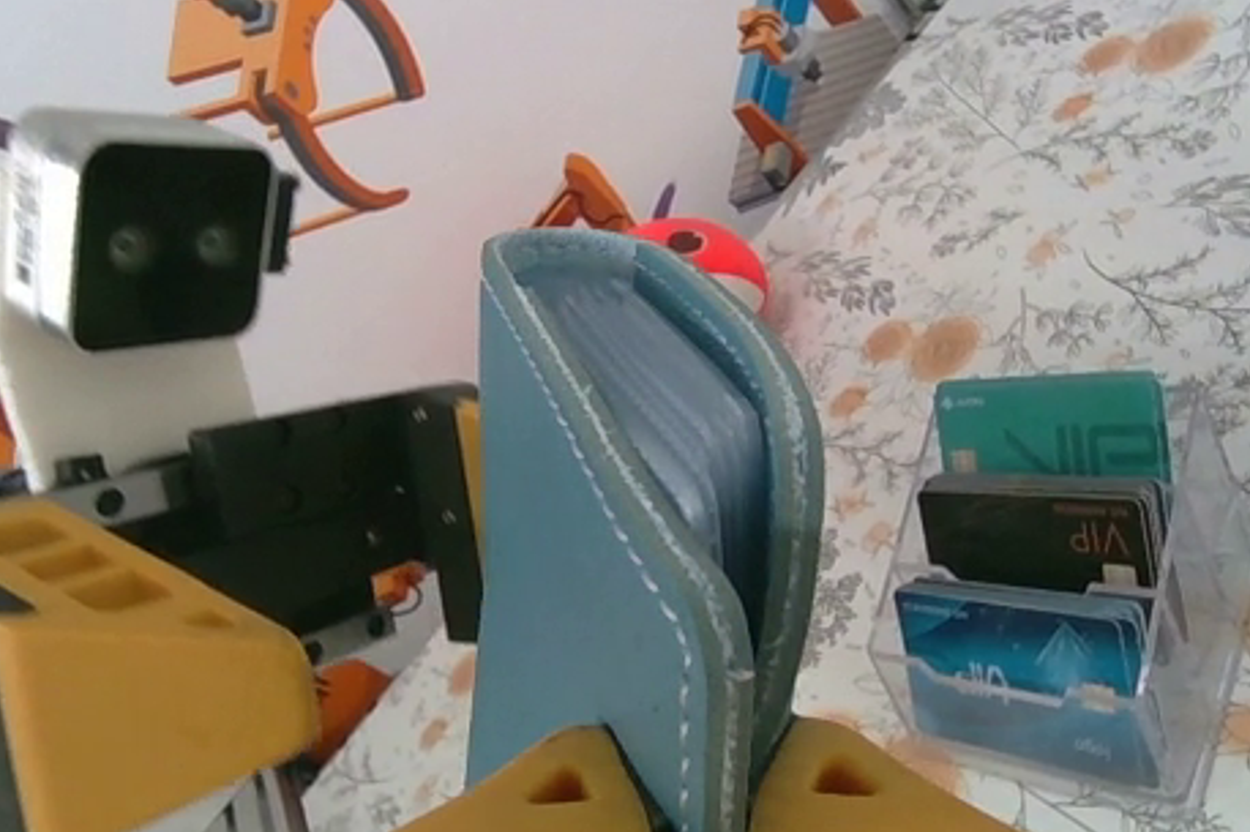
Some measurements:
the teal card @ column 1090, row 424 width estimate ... 3.3 centimetres.
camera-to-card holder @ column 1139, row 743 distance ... 31.1 centimetres.
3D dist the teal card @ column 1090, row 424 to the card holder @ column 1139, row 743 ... 10.2 centimetres.
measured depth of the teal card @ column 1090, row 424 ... 35.5 centimetres.
